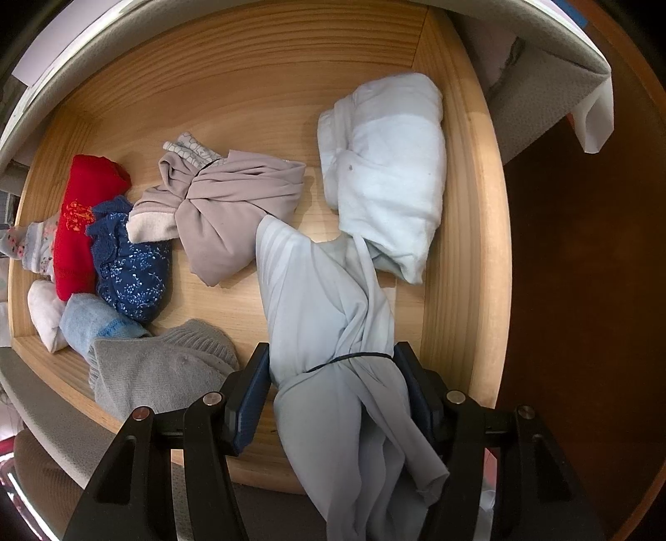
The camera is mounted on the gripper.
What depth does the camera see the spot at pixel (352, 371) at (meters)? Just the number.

0.081

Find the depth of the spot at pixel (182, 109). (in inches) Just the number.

9.4

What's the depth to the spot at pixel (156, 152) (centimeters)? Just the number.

23.8

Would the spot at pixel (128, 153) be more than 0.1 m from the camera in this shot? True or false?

true

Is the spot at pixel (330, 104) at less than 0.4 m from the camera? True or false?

true

